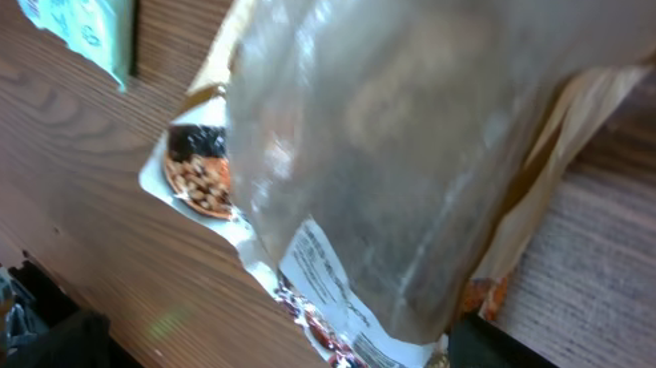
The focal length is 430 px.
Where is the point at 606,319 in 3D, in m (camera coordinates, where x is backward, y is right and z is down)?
(-0.129, 0.078, 0.038)

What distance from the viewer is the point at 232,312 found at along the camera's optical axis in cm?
22.9

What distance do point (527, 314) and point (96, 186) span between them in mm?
247

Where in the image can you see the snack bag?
(402, 110)

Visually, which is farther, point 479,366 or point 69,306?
point 69,306

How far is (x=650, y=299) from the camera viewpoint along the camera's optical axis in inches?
4.76

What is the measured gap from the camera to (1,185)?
1.182 ft

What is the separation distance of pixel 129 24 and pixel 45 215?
8.82 inches

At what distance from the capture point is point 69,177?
0.921 feet

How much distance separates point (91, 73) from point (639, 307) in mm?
252

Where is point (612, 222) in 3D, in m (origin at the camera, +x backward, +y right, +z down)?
(-0.118, 0.074, 0.010)

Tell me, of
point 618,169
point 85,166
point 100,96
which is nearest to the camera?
point 618,169

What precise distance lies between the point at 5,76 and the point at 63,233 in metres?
0.123

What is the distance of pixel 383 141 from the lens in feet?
0.310

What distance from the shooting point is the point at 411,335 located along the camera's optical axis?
0.106 meters

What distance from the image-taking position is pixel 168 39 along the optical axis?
181 mm

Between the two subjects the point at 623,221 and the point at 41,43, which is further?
the point at 41,43

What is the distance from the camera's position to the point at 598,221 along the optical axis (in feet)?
0.394
